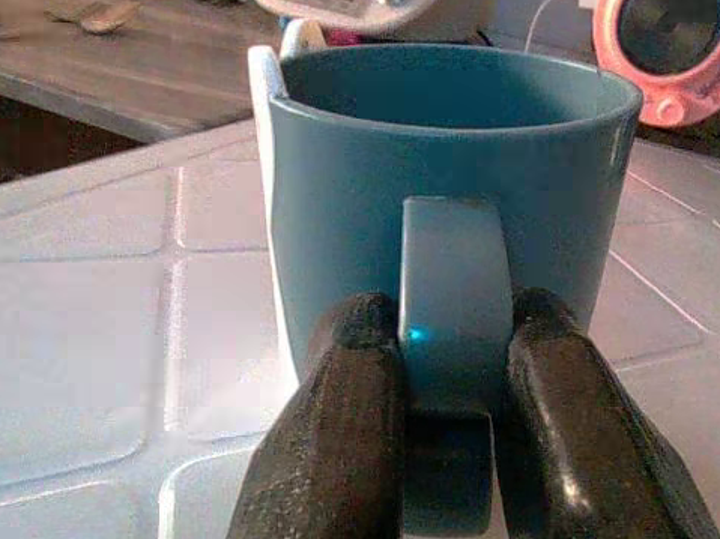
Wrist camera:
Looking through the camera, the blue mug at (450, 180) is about 92 mm away.
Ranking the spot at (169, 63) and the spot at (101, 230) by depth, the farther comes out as the spot at (169, 63).
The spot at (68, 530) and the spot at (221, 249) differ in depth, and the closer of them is the spot at (68, 530).
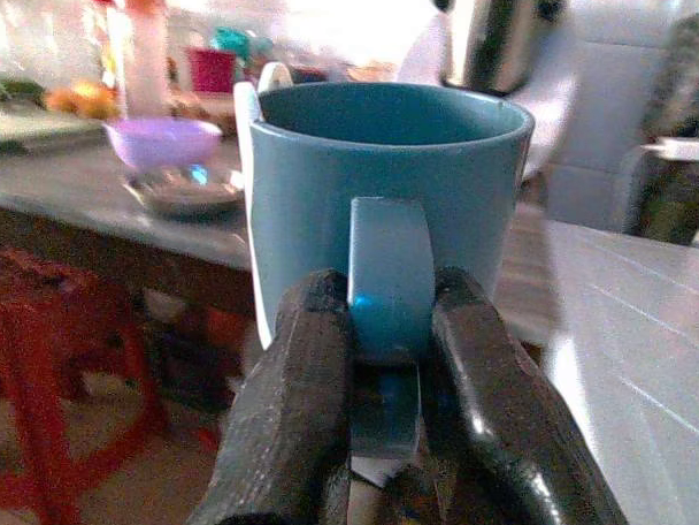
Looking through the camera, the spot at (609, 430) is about 257 mm away.
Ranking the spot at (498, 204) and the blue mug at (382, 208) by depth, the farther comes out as the spot at (498, 204).
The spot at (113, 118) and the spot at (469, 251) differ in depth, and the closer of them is the spot at (469, 251).
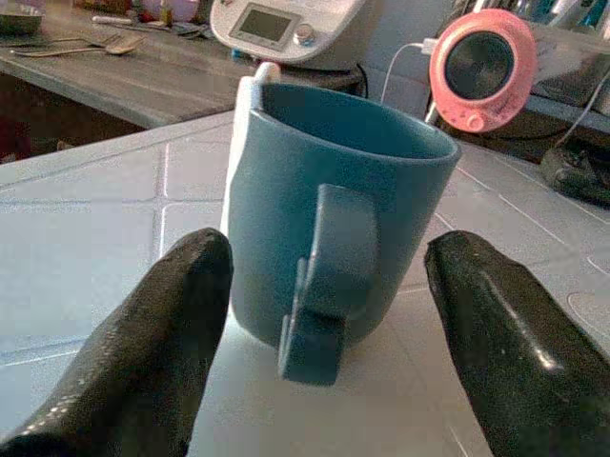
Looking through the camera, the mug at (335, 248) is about 81 mm away.
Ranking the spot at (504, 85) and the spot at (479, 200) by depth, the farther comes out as the spot at (504, 85).
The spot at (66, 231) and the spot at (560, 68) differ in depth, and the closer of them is the spot at (66, 231).
